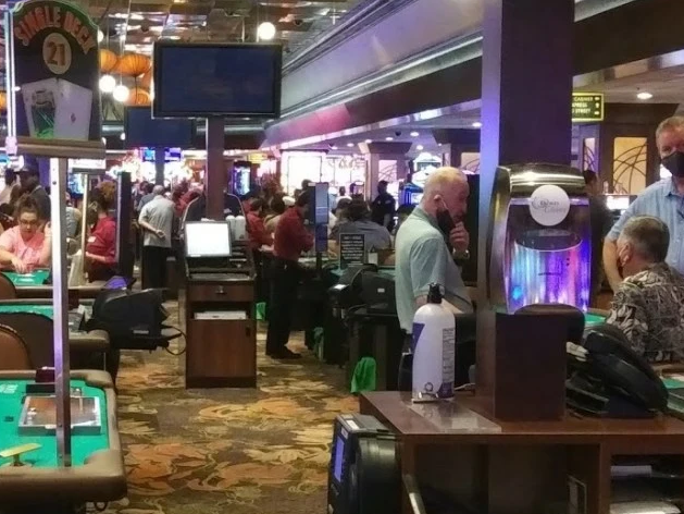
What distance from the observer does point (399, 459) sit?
2.36 m

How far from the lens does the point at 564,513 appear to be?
2527 mm

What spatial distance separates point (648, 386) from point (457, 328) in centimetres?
108

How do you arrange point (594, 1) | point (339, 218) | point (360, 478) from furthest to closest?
point (339, 218) → point (594, 1) → point (360, 478)

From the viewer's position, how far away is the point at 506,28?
269cm

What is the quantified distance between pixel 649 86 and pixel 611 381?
946cm

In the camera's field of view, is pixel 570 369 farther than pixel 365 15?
No

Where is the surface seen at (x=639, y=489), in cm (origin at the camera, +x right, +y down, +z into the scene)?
(66, 52, 251)

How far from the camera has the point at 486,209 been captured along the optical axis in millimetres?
2775

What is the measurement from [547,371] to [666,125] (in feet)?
9.41

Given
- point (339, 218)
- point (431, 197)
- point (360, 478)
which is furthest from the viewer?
point (339, 218)

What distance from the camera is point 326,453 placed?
631cm

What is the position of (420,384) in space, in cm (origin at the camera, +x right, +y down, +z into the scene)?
(20, 32, 278)

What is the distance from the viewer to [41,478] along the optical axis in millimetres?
2602

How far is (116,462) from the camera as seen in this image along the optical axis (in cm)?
276

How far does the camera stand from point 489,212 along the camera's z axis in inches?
107

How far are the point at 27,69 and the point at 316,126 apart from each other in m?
15.8

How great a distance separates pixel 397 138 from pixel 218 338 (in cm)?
1515

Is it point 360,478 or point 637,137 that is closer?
point 360,478

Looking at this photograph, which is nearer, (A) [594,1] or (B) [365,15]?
(A) [594,1]

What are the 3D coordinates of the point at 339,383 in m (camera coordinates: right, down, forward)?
(-0.02, 1.00, 8.69)

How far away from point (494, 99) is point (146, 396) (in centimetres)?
573

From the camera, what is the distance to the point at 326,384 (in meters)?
8.64
